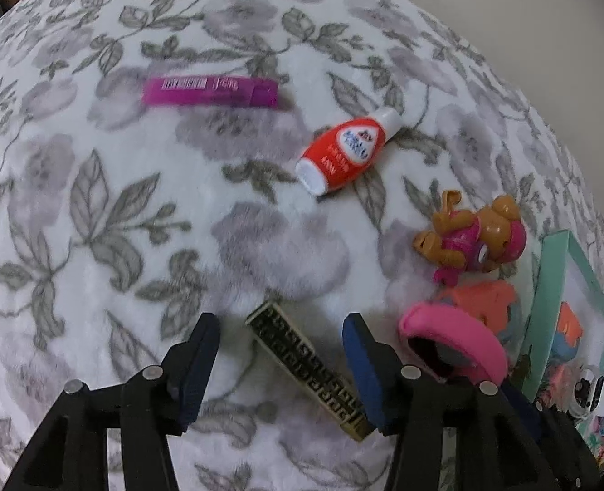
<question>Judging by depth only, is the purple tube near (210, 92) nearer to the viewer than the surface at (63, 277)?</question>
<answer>No</answer>
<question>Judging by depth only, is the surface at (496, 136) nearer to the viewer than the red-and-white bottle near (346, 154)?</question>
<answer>No</answer>
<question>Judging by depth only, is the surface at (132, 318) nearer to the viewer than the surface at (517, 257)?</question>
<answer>Yes</answer>
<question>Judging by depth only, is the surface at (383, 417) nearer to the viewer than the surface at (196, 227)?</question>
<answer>Yes</answer>
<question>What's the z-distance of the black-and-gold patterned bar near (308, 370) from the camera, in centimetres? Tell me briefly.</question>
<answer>Close to 11.2 cm.</answer>
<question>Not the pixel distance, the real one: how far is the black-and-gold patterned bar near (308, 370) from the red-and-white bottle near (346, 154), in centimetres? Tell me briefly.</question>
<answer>That's roughly 10.2 cm.</answer>
